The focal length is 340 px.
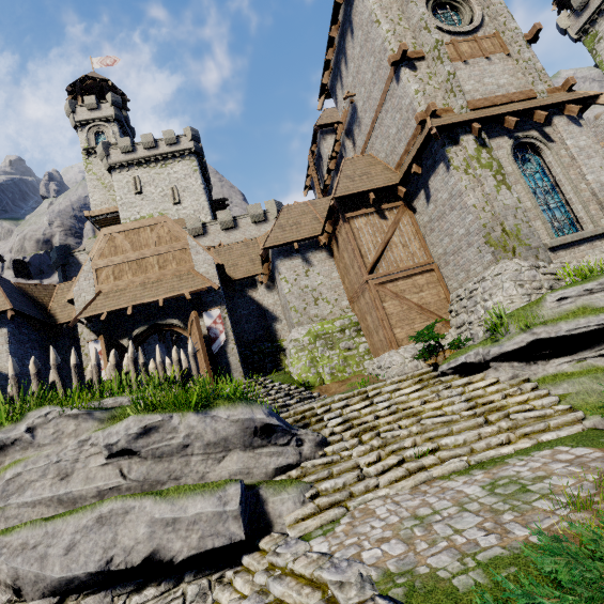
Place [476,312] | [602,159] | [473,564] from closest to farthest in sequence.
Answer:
[473,564] → [476,312] → [602,159]

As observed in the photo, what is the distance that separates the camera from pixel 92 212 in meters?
40.5

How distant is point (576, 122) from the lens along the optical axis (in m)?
12.8

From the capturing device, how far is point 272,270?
18.9 m

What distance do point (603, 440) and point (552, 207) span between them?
8847mm

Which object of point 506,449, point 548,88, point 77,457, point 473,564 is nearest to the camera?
point 473,564

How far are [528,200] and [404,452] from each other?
9569 millimetres

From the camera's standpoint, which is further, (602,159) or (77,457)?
(602,159)

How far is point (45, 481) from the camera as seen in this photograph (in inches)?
248

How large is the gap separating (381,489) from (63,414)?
265 inches

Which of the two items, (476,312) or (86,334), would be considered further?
(86,334)

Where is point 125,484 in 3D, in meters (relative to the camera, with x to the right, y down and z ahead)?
(-3.44, 3.57, 6.54)

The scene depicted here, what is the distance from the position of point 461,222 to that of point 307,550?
11.1 m

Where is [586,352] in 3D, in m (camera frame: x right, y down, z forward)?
(7.34, 1.31, 8.89)

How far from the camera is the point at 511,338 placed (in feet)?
30.4

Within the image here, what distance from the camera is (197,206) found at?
1557 inches

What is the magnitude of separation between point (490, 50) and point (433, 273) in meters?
8.89

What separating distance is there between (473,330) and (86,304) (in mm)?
15864

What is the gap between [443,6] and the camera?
14.7 metres

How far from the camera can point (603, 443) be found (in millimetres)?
6252

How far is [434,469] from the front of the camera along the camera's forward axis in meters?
7.27

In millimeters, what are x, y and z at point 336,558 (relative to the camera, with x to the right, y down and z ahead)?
(485, 3654, 4774)

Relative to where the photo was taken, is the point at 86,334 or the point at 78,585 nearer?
the point at 78,585
